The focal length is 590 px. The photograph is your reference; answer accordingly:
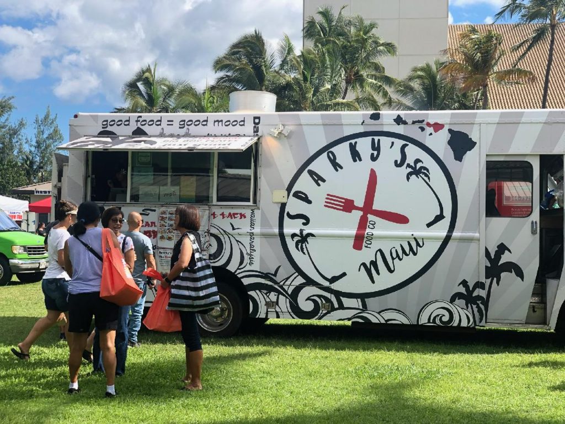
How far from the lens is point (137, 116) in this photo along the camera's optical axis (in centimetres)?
836

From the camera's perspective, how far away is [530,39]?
98.7 feet

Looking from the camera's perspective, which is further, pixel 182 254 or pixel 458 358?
pixel 458 358

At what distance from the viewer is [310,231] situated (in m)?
7.74

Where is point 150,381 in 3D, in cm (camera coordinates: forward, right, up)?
(582, -131, -167)

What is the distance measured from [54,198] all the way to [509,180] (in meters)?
6.46

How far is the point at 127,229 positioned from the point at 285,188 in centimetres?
225

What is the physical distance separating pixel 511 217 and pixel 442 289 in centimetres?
124

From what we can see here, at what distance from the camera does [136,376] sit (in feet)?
19.5

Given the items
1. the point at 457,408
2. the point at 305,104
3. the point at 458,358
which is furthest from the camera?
the point at 305,104

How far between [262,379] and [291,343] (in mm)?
1892

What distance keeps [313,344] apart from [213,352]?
1.39m

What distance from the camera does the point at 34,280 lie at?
1650 cm

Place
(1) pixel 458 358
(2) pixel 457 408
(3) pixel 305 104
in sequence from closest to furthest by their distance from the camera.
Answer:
1. (2) pixel 457 408
2. (1) pixel 458 358
3. (3) pixel 305 104

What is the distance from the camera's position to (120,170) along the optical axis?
27.0ft

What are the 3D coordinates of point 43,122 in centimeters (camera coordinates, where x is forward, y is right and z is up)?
(5891, -2390, 898)

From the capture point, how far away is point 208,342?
25.5ft

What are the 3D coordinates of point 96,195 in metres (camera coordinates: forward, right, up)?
(8.29, -2.62, 0.24)

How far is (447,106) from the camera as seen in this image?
32469 millimetres

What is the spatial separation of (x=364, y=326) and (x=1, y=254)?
11120 mm

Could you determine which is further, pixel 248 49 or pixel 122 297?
pixel 248 49

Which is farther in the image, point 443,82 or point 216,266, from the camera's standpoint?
point 443,82

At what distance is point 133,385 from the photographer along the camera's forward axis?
18.6 ft
